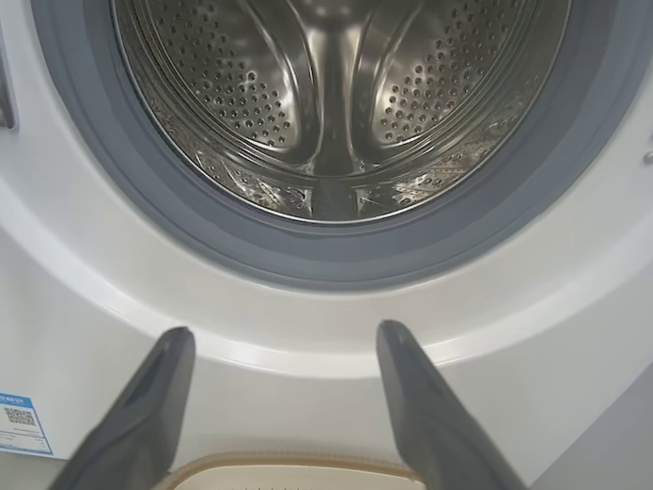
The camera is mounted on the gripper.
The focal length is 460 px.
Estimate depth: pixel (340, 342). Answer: It's 37.3 centimeters away.
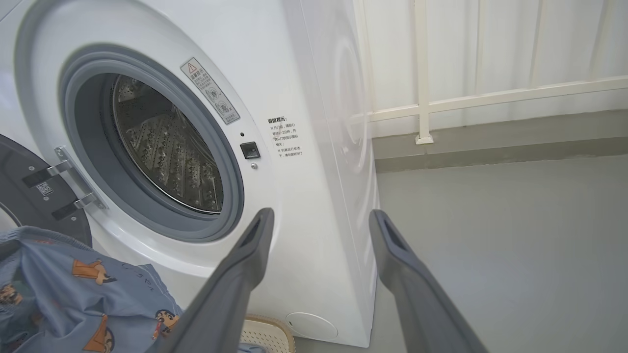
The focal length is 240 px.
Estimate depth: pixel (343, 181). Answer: It's 33.2 centimeters away.
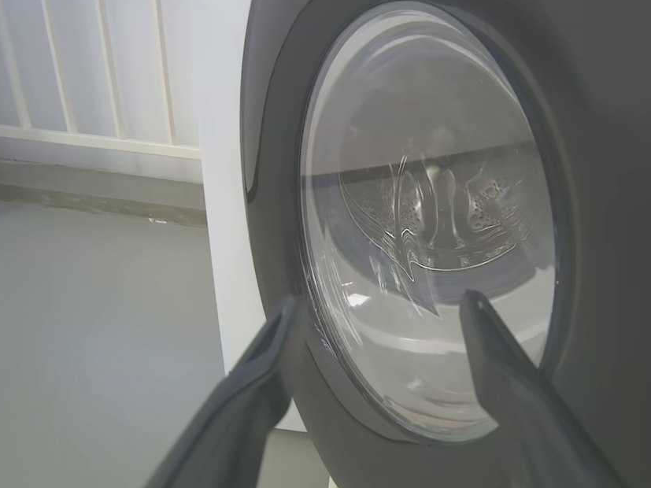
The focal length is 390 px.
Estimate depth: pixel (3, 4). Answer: It's 117.2 centimeters away.
